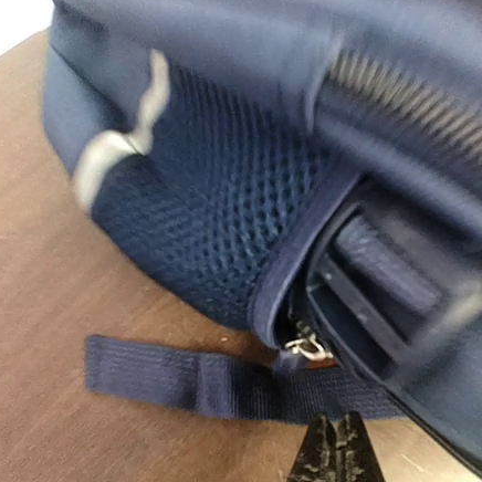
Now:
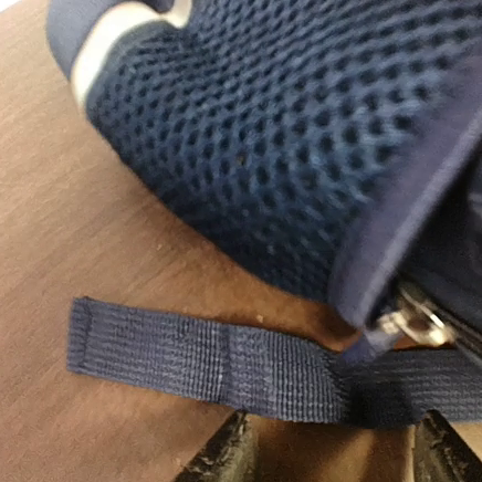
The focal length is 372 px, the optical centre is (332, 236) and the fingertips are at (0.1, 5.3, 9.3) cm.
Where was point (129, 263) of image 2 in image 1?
[125, 302]
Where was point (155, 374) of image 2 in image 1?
[149, 390]
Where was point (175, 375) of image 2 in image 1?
[163, 390]
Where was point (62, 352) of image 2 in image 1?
[79, 372]
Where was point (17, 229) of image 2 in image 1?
[32, 276]
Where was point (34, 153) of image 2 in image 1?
[38, 210]
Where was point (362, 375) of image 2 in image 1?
[298, 387]
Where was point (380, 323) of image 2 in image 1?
[288, 348]
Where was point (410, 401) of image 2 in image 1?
[338, 404]
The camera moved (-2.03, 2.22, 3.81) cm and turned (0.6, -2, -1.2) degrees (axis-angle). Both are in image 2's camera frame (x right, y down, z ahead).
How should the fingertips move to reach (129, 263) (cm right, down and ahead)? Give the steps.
In image 1: (125, 302)
Lens distortion: too large to triangulate
Depth ≈ 11.7 cm
Right of the camera ≈ -7.1 cm
Down from the camera ≈ 0.9 cm
From the fingertips = (right, down, depth) - fingertips = (-7.1, 0.9, 11.7) - (0.1, 5.3, 9.3) = (-7.2, -4.4, 2.4) cm
Would the fingertips close on that exact spot? no
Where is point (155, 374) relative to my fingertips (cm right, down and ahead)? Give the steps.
In image 1: (149, 390)
Lens distortion: too large to triangulate
Depth ≈ 10.0 cm
Right of the camera ≈ -5.4 cm
Down from the camera ≈ 4.2 cm
From the fingertips = (right, down, depth) - fingertips = (-5.4, 4.2, 10.0) - (0.1, 5.3, 9.3) = (-5.5, -1.1, 0.7) cm
Would the fingertips close on that exact spot? no
